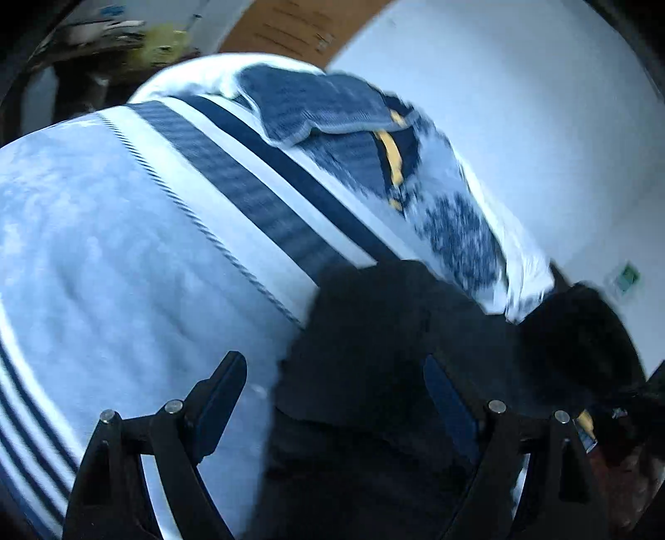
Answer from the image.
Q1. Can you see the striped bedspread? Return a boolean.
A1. True

